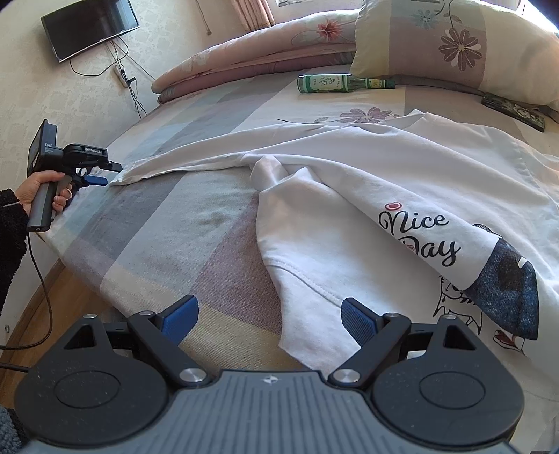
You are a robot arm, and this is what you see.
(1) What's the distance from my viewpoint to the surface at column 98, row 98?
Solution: about 134.0cm
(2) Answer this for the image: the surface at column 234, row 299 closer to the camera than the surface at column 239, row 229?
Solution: yes
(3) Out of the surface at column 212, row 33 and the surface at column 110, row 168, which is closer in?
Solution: the surface at column 110, row 168
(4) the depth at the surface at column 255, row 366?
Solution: about 19.5cm
